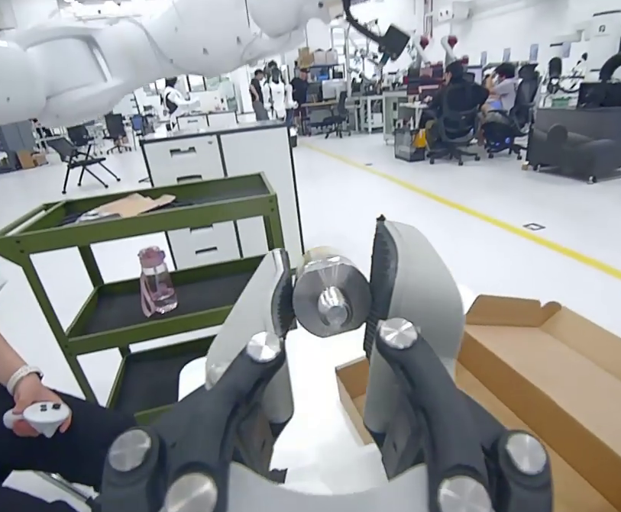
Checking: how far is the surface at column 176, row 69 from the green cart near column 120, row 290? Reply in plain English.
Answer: The segment joining the surface at column 176, row 69 and the green cart near column 120, row 290 has a length of 1.1 metres.
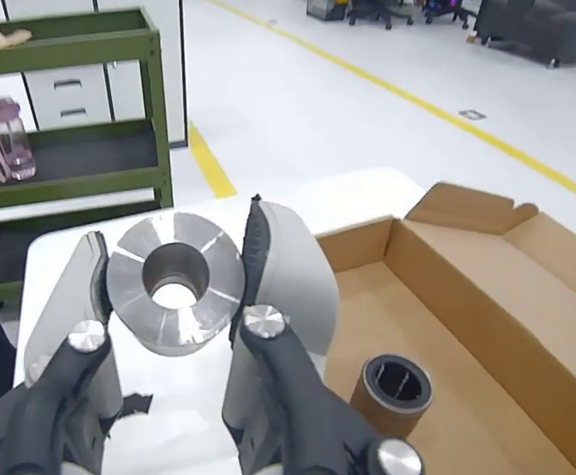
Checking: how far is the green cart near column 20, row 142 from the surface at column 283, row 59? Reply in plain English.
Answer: The segment joining the green cart near column 20, row 142 and the surface at column 283, row 59 has a length of 2.5 metres.
